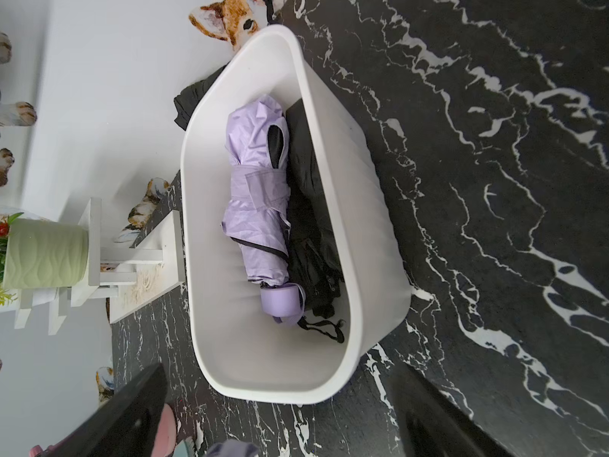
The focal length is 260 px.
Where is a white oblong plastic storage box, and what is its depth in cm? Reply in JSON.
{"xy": [262, 360], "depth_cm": 21.9}
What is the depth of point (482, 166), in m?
0.21
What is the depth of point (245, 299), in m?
0.27
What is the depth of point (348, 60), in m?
0.30
